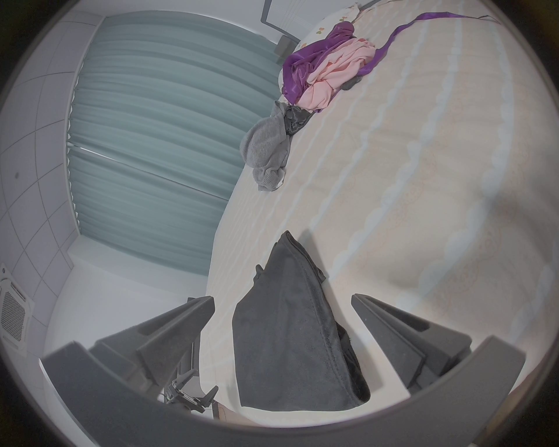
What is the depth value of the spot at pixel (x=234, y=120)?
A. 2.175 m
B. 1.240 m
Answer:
B
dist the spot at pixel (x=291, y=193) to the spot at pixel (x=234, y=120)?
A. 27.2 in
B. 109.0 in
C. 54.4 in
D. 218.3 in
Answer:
C
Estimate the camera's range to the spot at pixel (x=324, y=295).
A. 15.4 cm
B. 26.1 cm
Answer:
A
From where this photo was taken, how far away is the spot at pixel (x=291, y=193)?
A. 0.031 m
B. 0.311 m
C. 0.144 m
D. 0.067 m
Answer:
B
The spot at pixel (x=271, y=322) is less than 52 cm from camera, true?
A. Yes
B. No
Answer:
A
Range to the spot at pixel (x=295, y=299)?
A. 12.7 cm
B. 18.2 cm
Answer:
B
